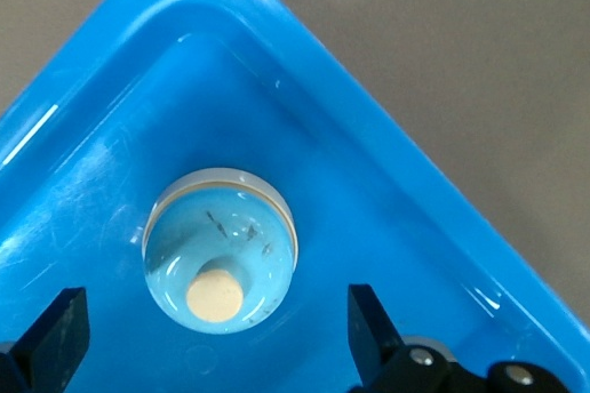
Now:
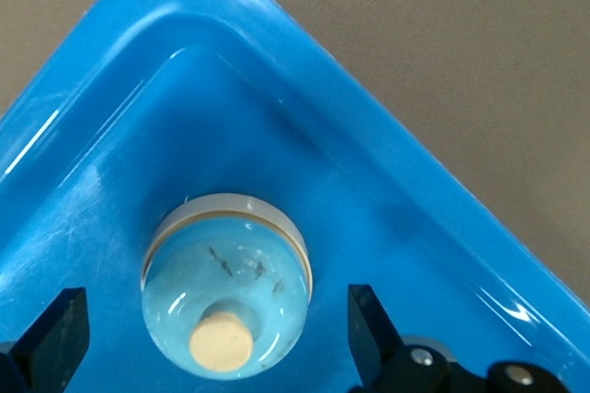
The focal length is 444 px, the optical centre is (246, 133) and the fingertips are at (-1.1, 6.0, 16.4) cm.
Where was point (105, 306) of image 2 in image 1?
[108, 269]
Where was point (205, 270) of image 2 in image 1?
[202, 232]
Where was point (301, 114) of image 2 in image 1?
[294, 98]
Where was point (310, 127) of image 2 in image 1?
[302, 110]
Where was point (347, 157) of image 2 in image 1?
[334, 138]
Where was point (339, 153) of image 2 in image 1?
[327, 135]
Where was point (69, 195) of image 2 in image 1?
[78, 165]
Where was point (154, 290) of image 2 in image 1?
[155, 251]
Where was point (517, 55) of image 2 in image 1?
[487, 52]
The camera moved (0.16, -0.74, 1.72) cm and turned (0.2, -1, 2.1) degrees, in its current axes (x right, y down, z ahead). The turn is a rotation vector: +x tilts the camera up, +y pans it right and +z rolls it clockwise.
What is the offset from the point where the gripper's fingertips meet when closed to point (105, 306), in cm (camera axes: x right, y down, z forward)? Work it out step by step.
Match in image 1: (108, 269)
Lens distortion: small
Without the rotation = (108, 269) rotated by (-0.2, 1, -2.1) degrees = (121, 275)
Shift in y = 275 - 306 = -31 px
Pixels from centre = 275 - 133 = 142 px
Depth = (focal length * move down - pixels from centre * move ahead) / shift = (444 * (-0.74) - 142 * 1.72) / (-31) = (-328.56 - 244.24) / (-31) = -572.8 / (-31) = 18.5 cm
Right of the camera = (x - centre x) * depth / focal length = (105 - 246) * 18.5 / 444 = -5.9 cm
Down from the camera = (y - centre y) * depth / focal length = (306 - 133) * 18.5 / 444 = 7.2 cm
Offset = (right, down, depth) - fingertips = (-5.9, 7.2, 18.5) - (-1.1, 6.0, 16.4) = (-4.8, 1.2, 2.1) cm
Is that point where the fingertips would close? no
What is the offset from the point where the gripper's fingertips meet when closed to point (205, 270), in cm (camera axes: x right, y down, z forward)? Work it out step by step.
Match in image 1: (202, 232)
Lens distortion: small
Without the rotation = (202, 232) rotated by (-0.2, 1, -2.1) degrees = (213, 235)
Shift in y = 235 - 270 = -35 px
Pixels from centre = 235 - 133 = 102 px
Depth = (focal length * move down - pixels from centre * move ahead) / shift = (444 * (-0.74) - 102 * 1.72) / (-35) = (-328.56 - 175.44) / (-35) = -504 / (-35) = 14.4 cm
Right of the camera = (x - centre x) * depth / focal length = (205 - 246) * 14.4 / 444 = -1.3 cm
Down from the camera = (y - centre y) * depth / focal length = (270 - 133) * 14.4 / 444 = 4.4 cm
Offset = (right, down, depth) - fingertips = (-1.3, 4.4, 14.4) - (-1.1, 6.0, 16.4) = (-0.2, -1.6, -2.0) cm
Is that point where the fingertips would close? maybe
